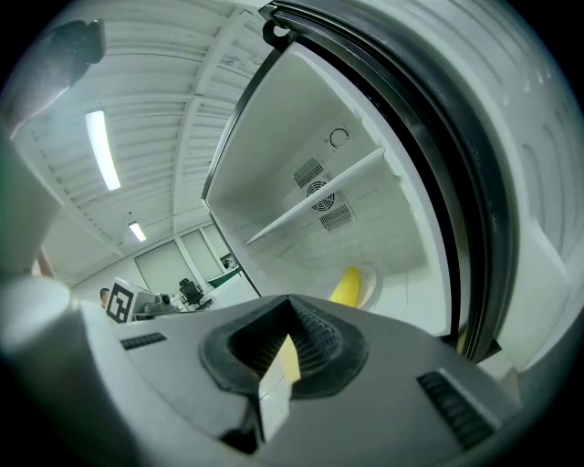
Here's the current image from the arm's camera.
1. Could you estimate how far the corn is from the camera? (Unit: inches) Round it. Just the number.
12
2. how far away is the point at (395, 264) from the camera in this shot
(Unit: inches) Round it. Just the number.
12
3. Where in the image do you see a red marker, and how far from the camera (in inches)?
Not in view
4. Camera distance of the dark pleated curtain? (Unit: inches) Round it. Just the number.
No dark pleated curtain in view
